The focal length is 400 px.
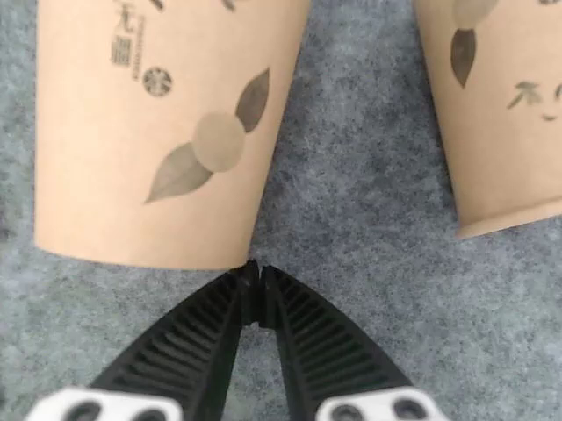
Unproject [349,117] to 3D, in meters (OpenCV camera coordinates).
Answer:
(0.026, -0.032, 0.144)

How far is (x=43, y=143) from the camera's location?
0.09 meters

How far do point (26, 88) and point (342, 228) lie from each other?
0.392 ft

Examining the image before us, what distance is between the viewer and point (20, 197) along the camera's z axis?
13.5 cm

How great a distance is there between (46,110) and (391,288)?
0.380 feet

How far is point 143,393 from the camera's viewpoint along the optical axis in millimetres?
76

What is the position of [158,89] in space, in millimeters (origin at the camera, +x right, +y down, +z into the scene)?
(-25, -24, 84)

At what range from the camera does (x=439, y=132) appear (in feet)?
0.48

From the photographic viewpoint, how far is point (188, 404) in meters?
0.07

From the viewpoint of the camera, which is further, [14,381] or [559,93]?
[14,381]

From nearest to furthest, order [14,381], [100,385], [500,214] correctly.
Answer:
[100,385] → [500,214] → [14,381]

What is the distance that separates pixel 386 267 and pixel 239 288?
0.185ft

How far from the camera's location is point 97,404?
69mm

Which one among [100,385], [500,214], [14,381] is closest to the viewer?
[100,385]

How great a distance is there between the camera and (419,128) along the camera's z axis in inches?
5.74

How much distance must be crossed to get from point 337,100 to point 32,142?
0.11 meters

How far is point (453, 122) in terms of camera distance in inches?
4.49

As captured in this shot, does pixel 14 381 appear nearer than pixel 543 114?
No

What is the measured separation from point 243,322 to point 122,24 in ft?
0.27

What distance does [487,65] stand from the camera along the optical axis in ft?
0.33

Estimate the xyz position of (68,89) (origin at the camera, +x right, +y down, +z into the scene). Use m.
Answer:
(-0.043, -0.024, 0.084)

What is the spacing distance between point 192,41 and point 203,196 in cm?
3.3
